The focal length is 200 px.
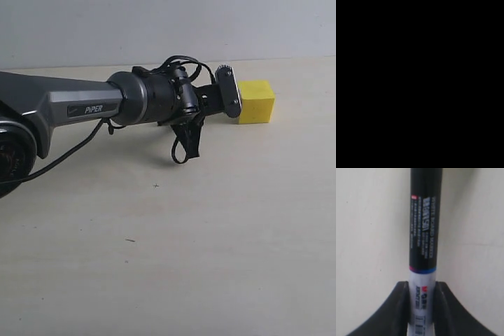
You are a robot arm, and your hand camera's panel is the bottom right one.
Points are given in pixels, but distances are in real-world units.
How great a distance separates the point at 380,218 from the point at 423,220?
3.76 inches

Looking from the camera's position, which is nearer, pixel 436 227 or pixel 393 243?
pixel 436 227

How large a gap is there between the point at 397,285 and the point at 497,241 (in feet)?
0.19

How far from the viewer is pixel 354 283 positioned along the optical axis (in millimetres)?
212

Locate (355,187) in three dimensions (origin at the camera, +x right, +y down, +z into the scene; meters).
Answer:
(-0.065, -0.065, 0.203)

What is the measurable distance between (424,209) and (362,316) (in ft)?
0.50

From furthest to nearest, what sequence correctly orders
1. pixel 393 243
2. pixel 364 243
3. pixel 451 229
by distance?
pixel 364 243 > pixel 393 243 > pixel 451 229

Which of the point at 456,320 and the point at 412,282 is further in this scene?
the point at 412,282

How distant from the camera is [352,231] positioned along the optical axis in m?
0.21

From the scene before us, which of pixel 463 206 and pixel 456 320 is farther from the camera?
pixel 463 206

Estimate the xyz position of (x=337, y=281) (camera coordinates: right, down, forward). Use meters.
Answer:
(-0.093, 0.034, 0.235)

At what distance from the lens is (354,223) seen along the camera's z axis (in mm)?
208

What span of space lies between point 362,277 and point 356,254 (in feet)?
0.08

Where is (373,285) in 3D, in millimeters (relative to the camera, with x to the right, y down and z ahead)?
(-43, 31, 190)

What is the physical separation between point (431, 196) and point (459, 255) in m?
0.05

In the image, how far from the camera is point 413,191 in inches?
3.56

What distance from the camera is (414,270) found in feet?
0.34

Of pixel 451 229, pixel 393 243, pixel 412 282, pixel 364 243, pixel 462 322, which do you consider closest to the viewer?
pixel 462 322

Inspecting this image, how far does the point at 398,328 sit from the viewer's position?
0.07 metres

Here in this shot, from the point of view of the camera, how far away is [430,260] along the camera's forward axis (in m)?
0.10

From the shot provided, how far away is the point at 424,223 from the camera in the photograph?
0.09 meters

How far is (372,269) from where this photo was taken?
190 millimetres

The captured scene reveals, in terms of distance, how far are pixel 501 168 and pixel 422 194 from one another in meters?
0.05
